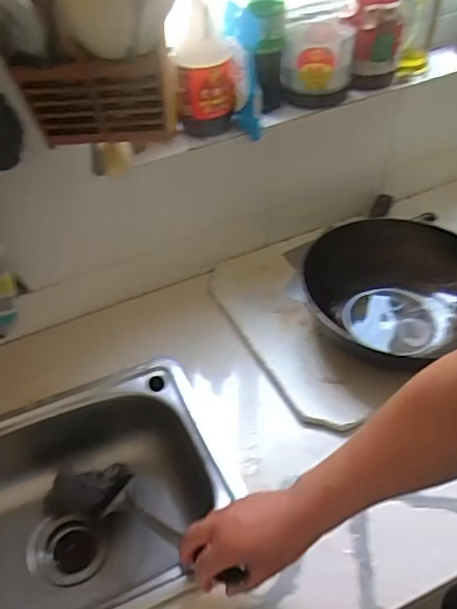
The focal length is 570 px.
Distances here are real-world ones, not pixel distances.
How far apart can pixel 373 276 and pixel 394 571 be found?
1.445 ft

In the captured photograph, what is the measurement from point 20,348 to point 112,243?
236 mm

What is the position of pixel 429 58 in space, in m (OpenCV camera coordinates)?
(0.367, -0.453, 1.079)

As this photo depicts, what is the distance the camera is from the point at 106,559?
2.614ft

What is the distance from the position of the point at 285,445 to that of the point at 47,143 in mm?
494

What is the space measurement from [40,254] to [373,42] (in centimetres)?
63.5

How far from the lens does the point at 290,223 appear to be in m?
1.070

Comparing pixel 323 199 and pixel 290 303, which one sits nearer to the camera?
pixel 290 303

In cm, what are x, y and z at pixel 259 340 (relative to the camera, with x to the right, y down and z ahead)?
(4.8, 5.6, 89.7)

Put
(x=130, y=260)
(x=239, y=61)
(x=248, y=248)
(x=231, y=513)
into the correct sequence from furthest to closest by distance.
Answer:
(x=248, y=248), (x=130, y=260), (x=239, y=61), (x=231, y=513)

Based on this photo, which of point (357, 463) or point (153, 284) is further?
point (153, 284)

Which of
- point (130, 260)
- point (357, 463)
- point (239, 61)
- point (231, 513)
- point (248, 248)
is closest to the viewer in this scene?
point (357, 463)

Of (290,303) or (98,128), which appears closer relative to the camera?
(98,128)

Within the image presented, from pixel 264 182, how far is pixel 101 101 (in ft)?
1.477

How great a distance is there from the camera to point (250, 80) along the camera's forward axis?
0.859m

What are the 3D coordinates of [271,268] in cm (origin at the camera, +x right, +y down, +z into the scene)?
(7.6, -6.5, 102.4)

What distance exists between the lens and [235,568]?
576 millimetres

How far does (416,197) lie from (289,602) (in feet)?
2.743

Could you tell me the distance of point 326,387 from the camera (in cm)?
83.3

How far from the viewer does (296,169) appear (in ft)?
3.267

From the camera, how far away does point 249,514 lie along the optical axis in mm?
565

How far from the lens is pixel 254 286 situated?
0.989 metres

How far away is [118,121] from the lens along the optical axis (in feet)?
1.924
